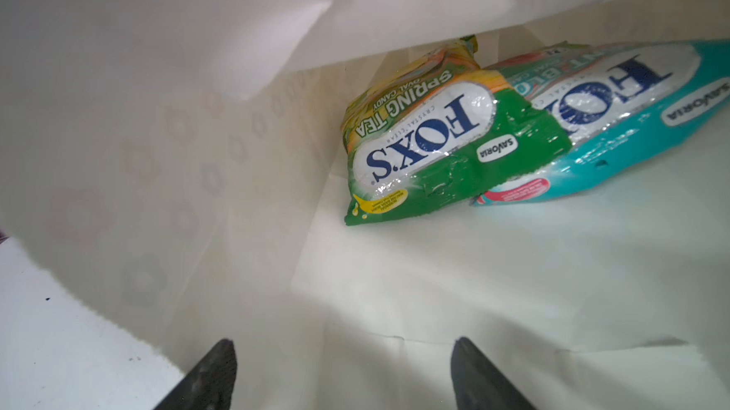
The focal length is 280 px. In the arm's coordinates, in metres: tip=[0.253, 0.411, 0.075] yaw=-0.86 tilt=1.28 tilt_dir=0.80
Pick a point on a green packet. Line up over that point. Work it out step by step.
Green packet: at (443, 134)
Spot straight below the gripper: (379, 398)
Offset right in the picture ≈ 0.059 m
Offset up in the picture ≈ 0.110 m
Picture right, in the arm's axes = (cos(yaw), sin(yaw)) = (cos(-0.86), sin(-0.86)) = (0.652, -0.758)
Picture up, in the arm's axes = (-sin(yaw), cos(yaw)) = (0.758, 0.652)
Move = offset right × picture right + offset up × picture up = 0.059 × (0.652, -0.758) + 0.110 × (0.758, 0.652) = (0.122, 0.027) m
Goal = tip + move = (0.253, 0.411) + (0.122, 0.027) = (0.375, 0.438) m
Length of the move = √(0.122² + 0.027²) = 0.125 m
Lined up already (within 0.02 m)? 0.125 ≥ 0.02, so no
